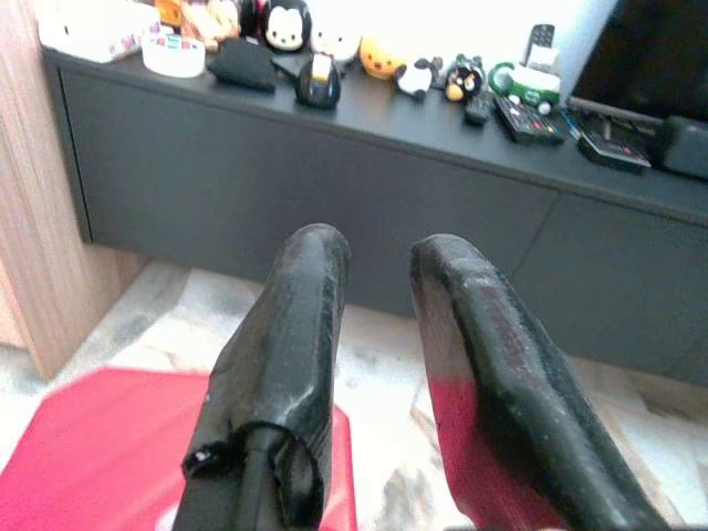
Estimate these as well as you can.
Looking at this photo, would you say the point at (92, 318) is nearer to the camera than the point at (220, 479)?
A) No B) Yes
A)
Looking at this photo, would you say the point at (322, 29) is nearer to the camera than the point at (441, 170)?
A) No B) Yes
A)
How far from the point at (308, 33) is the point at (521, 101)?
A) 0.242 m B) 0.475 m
B)
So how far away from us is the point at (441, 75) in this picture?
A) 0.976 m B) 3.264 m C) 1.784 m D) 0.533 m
A)
